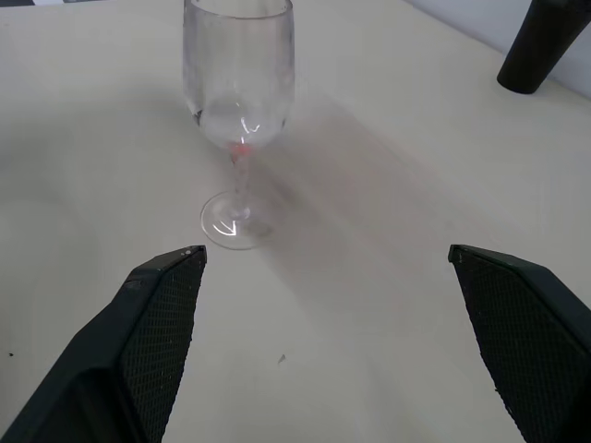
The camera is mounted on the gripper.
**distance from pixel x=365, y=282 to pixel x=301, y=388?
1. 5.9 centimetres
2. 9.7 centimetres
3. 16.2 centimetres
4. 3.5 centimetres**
2

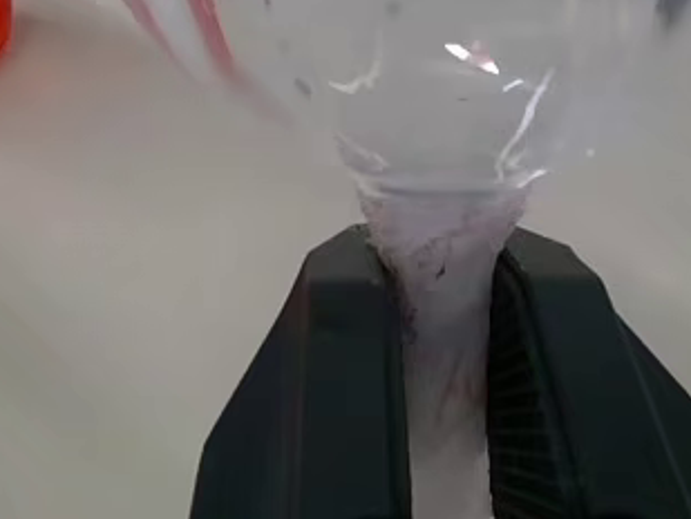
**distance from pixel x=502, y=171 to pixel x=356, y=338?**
2.5 centimetres

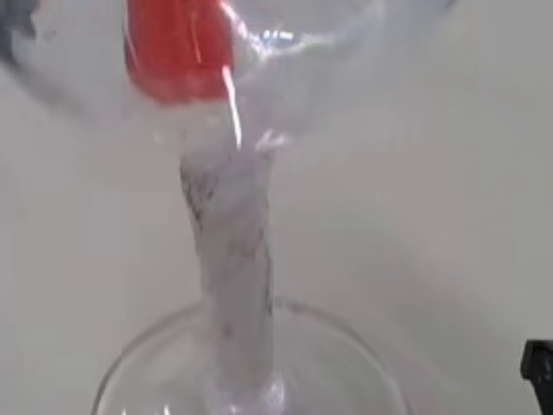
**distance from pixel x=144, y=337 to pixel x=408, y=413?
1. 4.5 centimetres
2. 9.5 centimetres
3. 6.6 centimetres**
3

